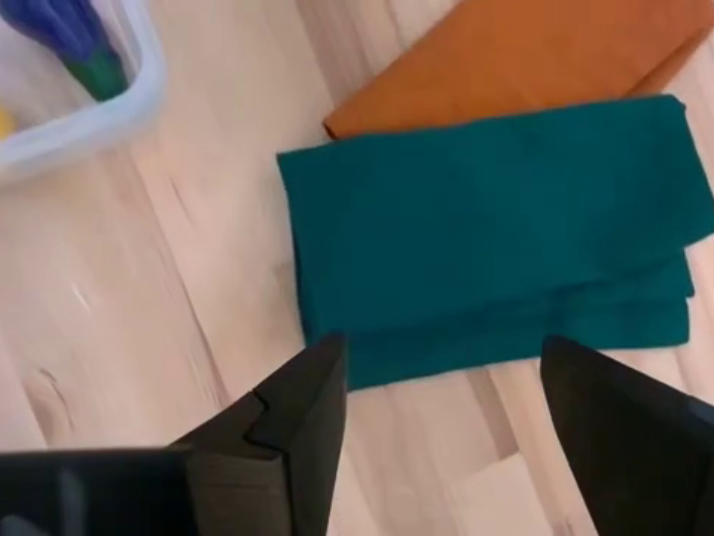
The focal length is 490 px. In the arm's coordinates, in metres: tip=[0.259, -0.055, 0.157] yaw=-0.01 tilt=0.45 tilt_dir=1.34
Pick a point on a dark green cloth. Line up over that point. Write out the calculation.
Dark green cloth: at (497, 237)
Going straight down, the gripper lands at: (387, 331)
Gap right in the image ≈ 0.060 m
Gap up in the image ≈ 0.052 m
Image right, in the arm's axes = (cos(yaw), sin(yaw)) = (cos(-0.01), sin(-0.01)) = (1.000, -0.010)
Image up, in the arm's axes = (-sin(yaw), cos(yaw)) = (0.010, 1.000)
Move = gap right * image right + gap up * image up = 0.060 * (1.000, -0.010) + 0.052 * (0.010, 1.000) = (0.061, 0.051) m
Target = tip + move = (0.259, -0.055) + (0.061, 0.051) = (0.320, -0.004) m
Distance to move = sqrt(0.061^2 + 0.051^2) = 0.080 m
Lined up to begin with (within 0.02 m)? 0.080 >= 0.02, so no
